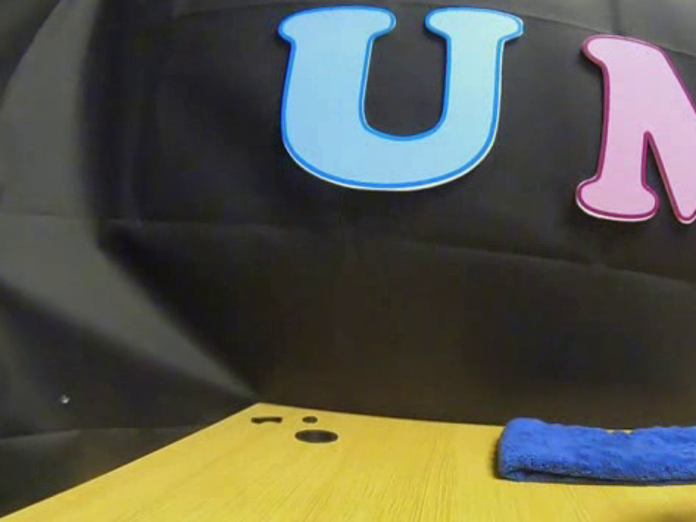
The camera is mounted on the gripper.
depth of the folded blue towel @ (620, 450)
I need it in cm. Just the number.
42.2

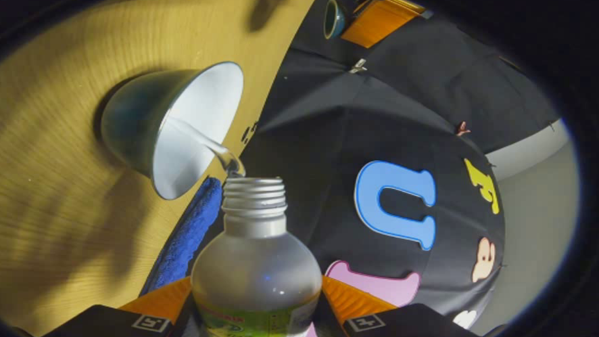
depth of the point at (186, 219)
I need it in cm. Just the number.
27.3

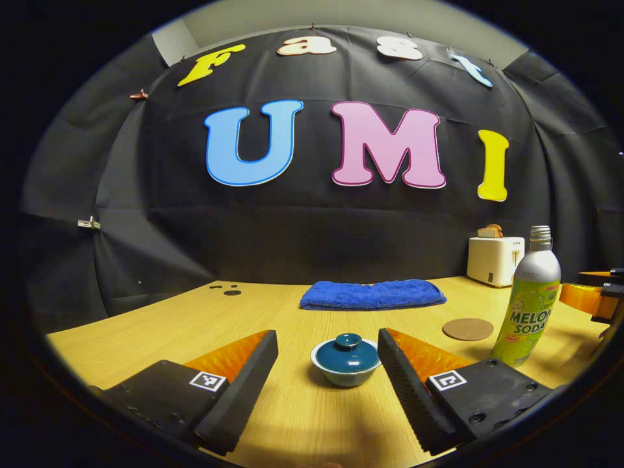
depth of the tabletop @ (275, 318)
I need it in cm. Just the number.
39.0

